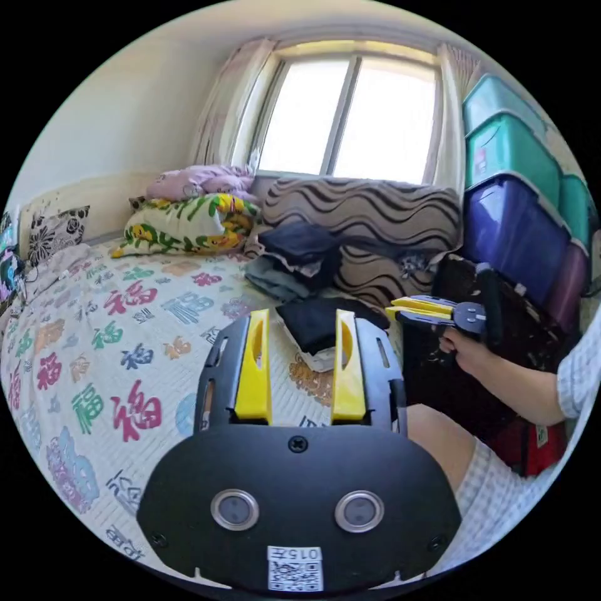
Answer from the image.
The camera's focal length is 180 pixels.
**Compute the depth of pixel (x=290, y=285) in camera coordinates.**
26.6 inches

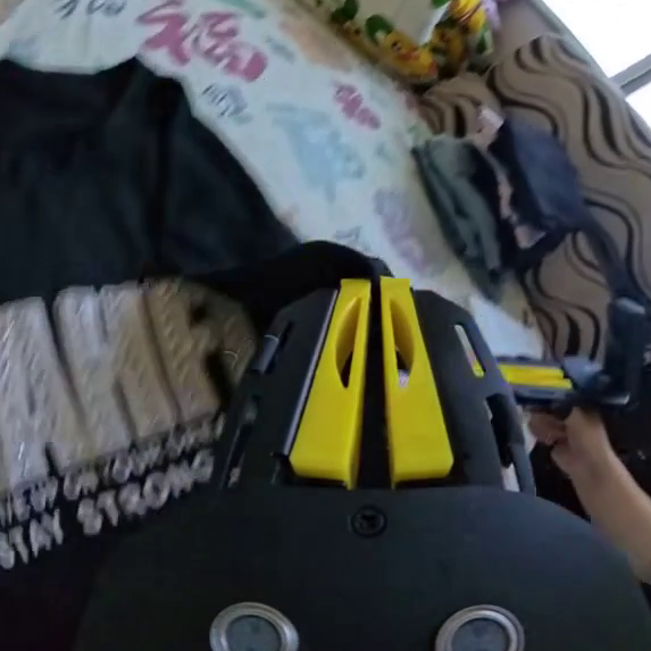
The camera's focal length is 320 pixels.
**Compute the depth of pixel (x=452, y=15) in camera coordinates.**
21.3 inches

